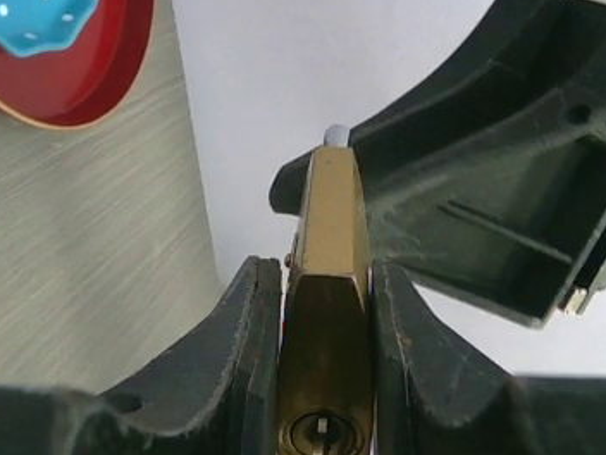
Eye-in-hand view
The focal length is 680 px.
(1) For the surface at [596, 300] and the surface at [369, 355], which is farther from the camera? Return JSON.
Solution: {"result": "surface at [596, 300]"}
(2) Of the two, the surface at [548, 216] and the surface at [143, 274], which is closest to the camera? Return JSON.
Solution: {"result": "surface at [548, 216]"}
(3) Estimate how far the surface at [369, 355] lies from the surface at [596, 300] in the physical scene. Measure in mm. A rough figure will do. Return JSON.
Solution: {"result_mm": 720}
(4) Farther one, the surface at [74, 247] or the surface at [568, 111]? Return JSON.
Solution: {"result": "surface at [74, 247]"}
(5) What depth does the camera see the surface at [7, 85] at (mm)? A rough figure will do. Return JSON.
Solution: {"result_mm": 439}
